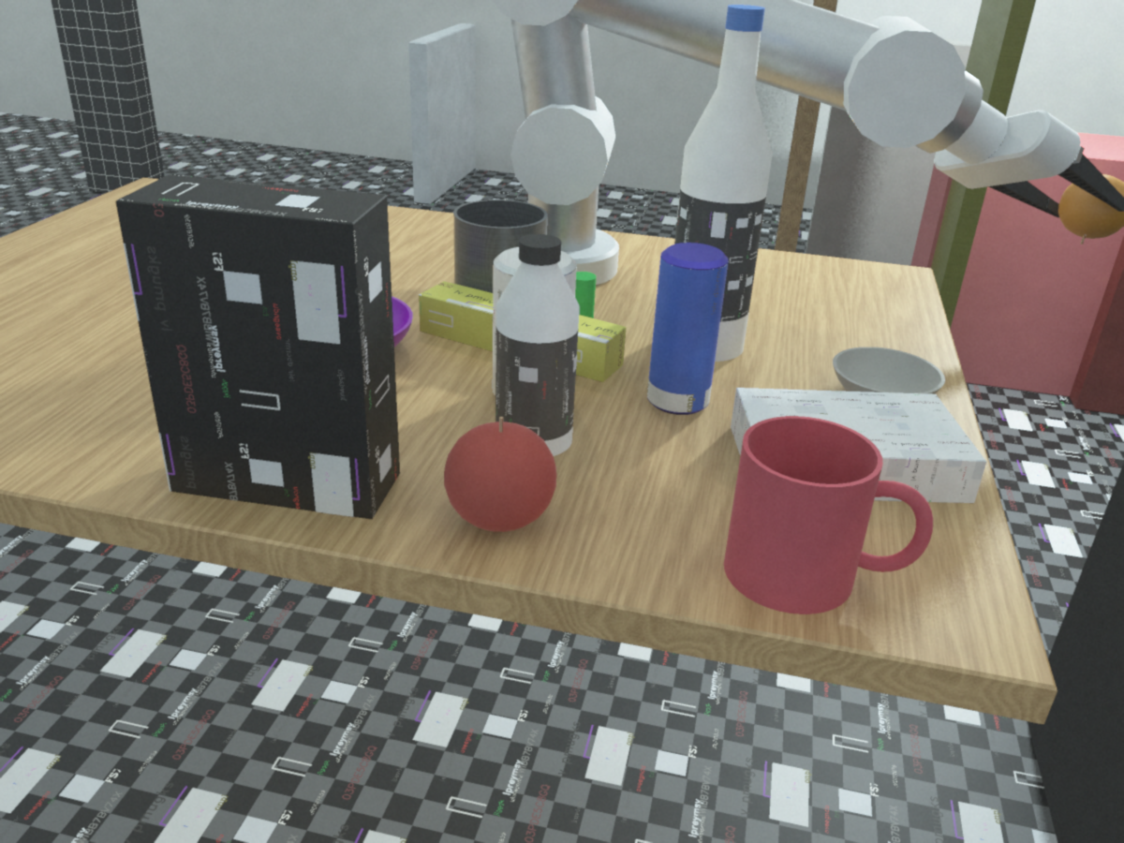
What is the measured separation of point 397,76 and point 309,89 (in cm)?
41.2

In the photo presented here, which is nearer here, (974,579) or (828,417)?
(974,579)

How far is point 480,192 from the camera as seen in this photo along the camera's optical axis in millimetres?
3693

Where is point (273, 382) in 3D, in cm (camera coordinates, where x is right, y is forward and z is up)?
(-18.4, 61.4, 2.5)

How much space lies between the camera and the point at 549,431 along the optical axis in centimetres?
72.4

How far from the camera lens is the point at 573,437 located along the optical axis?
2.501ft

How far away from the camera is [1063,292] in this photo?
2255mm

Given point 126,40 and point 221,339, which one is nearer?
point 221,339

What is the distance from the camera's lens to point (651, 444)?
75.9cm

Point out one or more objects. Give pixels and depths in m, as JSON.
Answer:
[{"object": "bottle", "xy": [538, 345], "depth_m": 0.686}, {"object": "can", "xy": [686, 327], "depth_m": 0.760}]

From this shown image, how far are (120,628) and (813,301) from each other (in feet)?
3.840

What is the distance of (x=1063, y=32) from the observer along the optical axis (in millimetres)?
3200

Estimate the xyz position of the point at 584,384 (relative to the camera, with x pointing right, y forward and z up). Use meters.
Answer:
(0.020, 0.844, 0.032)

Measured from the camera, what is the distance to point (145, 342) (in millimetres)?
616

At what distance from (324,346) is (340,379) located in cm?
2.4

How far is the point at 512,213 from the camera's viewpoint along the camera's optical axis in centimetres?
97.6

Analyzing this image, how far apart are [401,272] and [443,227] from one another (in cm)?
16.5

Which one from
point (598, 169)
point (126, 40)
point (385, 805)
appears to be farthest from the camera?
point (126, 40)
